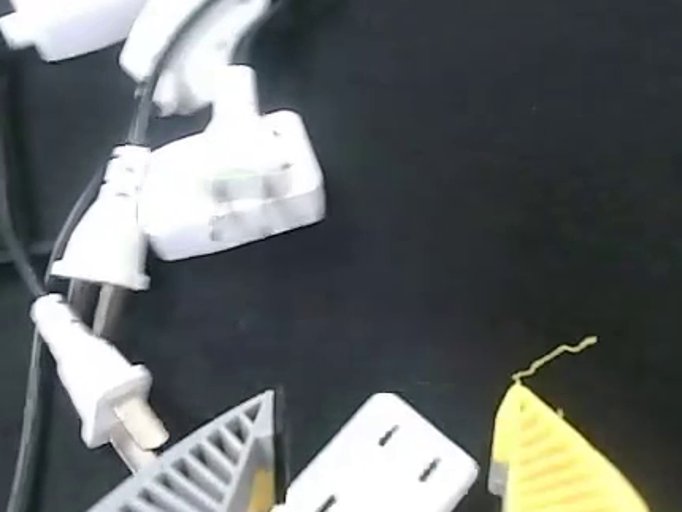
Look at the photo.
[INFO] closer to camera (the surface at (x=80, y=194) vs the loose two-prong plug at (x=94, y=387)): loose two-prong plug at (x=94, y=387)
[INFO] closest between the surface at (x=116, y=48) and the surface at (x=454, y=368): surface at (x=454, y=368)
[INFO] front-most of the surface at (x=68, y=54), the surface at (x=138, y=200): surface at (x=138, y=200)
[INFO] farther of the surface at (x=15, y=84) and the surface at (x=589, y=365): surface at (x=15, y=84)
